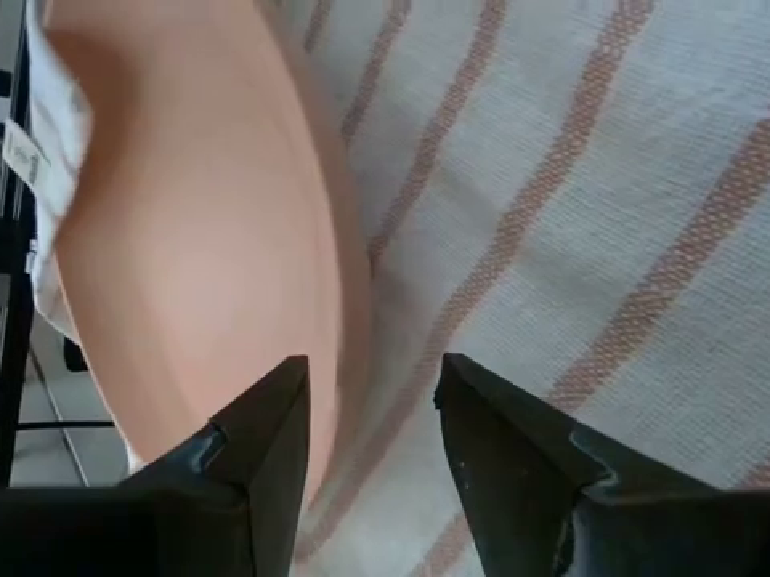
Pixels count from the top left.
planar TCP move to the cloth @ (591,193) = 4.3 centimeters right, 3.6 centimeters up
the cloth @ (591,193) along-axis offset from fingertips = 1.2 centimeters
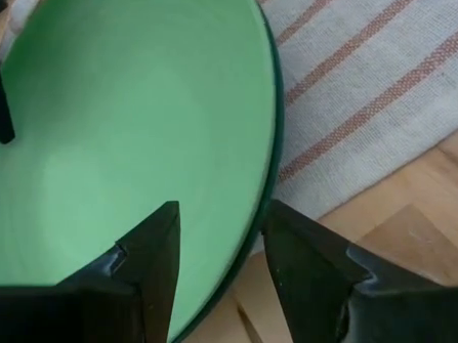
planar TCP move to the cloth @ (380,87) = 7.1 centimeters right, 3.3 centimeters up
the cloth @ (380,87) along-axis offset from fingertips = 5.2 centimeters
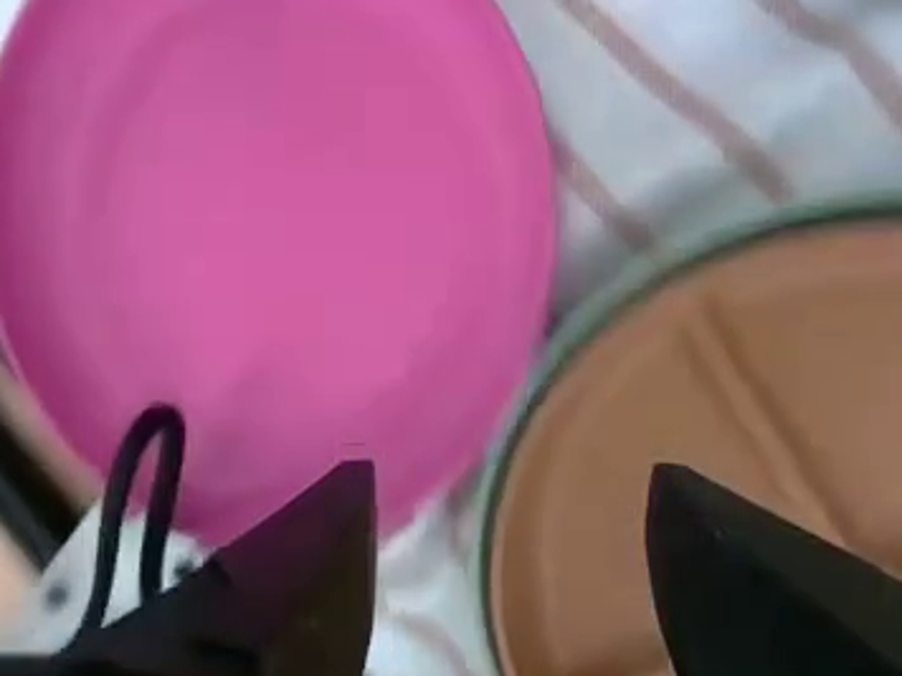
planar TCP move to the magenta plate @ (267,203) = 5.4 centimeters left, 1.7 centimeters up
the magenta plate @ (267,203) along-axis offset from fingertips = 14.6 centimeters
